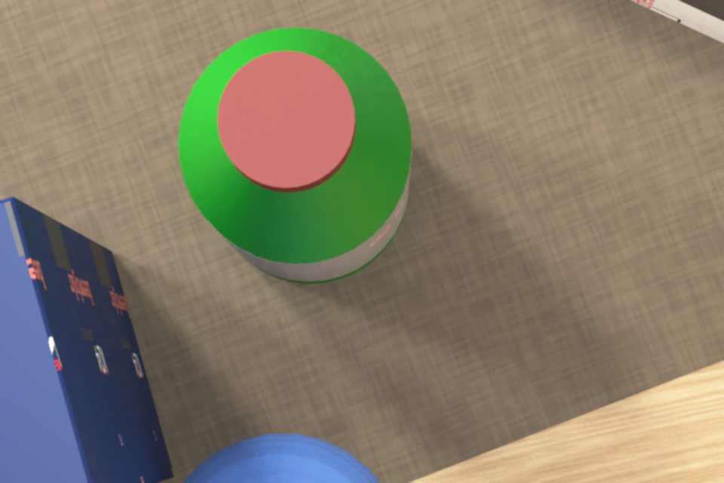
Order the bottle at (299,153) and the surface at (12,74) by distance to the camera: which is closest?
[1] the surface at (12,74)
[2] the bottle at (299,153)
[2]
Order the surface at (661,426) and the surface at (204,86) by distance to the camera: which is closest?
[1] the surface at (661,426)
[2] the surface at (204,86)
[2]
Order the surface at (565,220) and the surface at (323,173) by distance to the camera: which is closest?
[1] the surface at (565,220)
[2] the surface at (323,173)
[2]
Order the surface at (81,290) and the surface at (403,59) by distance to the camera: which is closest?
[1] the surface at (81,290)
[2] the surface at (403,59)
[1]
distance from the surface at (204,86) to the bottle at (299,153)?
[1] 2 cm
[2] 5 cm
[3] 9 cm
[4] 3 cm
[2]
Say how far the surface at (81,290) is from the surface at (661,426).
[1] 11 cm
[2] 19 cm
[2]
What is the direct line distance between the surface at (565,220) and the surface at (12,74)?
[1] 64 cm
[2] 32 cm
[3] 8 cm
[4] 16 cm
[4]
